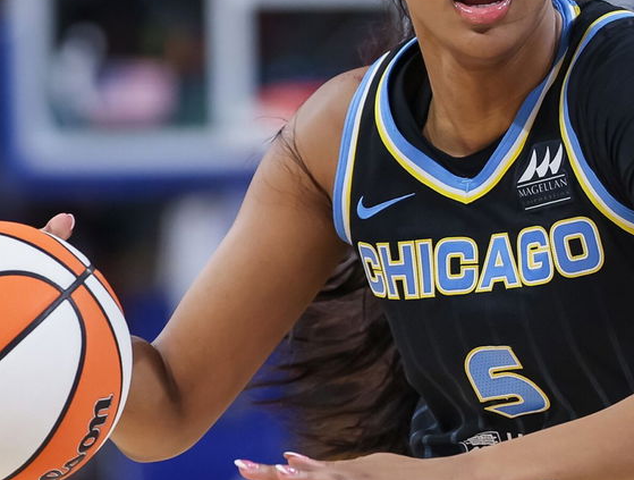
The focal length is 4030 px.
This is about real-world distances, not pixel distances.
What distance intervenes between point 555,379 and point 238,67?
977cm

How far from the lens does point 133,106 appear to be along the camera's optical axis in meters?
15.8

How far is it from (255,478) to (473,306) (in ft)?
3.59

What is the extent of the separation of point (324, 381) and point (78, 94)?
8.64 m

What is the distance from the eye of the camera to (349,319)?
280 inches

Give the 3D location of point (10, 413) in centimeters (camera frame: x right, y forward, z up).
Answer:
(-46, 612, -26)

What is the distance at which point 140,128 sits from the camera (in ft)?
51.4

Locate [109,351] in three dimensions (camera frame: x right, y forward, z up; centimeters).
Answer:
(-33, 635, -18)

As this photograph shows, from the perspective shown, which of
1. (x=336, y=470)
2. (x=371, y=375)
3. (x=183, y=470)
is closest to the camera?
(x=336, y=470)

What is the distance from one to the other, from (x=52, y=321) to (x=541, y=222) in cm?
82

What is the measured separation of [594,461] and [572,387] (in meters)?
0.91

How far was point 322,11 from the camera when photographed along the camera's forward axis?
15943 mm

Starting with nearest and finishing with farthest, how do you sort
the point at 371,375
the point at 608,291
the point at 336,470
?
the point at 336,470
the point at 608,291
the point at 371,375

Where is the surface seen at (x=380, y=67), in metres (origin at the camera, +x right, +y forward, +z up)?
(0.10, 6.62, 0.28)

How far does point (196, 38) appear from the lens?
16192 millimetres

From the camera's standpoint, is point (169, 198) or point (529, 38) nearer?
point (529, 38)

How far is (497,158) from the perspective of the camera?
6083 millimetres

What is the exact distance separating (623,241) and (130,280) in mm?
15098

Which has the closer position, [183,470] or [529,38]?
[529,38]

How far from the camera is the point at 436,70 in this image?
20.7 ft

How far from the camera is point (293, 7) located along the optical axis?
52.3ft

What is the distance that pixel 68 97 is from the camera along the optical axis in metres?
15.7

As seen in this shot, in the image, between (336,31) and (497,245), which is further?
(336,31)
